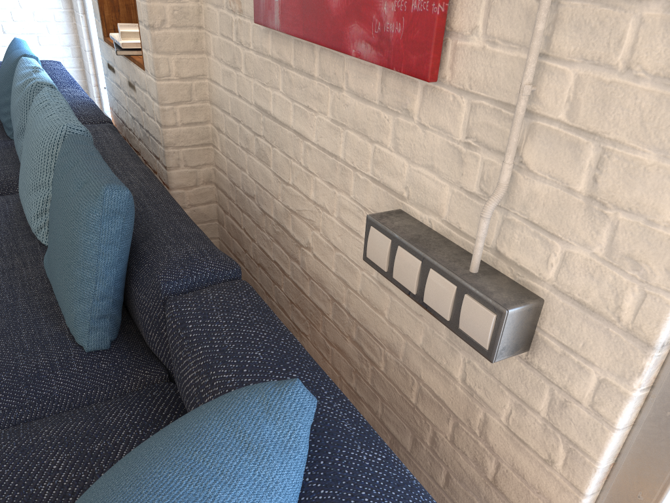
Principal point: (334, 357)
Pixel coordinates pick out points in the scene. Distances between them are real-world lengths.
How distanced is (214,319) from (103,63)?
2.02 meters

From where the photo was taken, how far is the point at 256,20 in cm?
144

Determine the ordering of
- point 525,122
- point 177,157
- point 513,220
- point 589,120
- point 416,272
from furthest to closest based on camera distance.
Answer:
point 177,157 → point 416,272 → point 513,220 → point 525,122 → point 589,120

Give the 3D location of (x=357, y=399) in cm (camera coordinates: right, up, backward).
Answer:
(6, -11, -156)

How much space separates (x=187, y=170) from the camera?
209cm

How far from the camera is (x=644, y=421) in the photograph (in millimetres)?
829

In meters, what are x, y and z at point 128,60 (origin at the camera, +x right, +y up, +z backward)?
(-0.78, 1.12, -2.15)

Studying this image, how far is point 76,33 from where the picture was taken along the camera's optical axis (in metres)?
3.99

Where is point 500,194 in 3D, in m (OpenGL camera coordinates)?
(0.25, 0.25, -0.88)

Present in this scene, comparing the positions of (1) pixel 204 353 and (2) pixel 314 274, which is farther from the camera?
(2) pixel 314 274

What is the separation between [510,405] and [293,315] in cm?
93

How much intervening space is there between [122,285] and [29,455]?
19.0 inches

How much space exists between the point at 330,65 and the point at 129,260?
2.29 ft

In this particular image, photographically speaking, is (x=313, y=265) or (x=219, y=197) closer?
(x=313, y=265)

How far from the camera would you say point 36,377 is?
53.7 inches

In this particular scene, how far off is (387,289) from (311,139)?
0.45m

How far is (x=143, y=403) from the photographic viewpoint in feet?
4.34

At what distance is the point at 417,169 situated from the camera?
1.08 metres

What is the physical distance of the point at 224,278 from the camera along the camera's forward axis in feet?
4.51

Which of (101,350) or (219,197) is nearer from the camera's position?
(101,350)

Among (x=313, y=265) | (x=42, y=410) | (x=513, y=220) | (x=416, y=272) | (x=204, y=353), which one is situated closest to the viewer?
(x=513, y=220)

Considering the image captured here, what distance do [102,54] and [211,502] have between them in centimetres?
252

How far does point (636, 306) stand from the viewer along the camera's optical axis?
755 mm
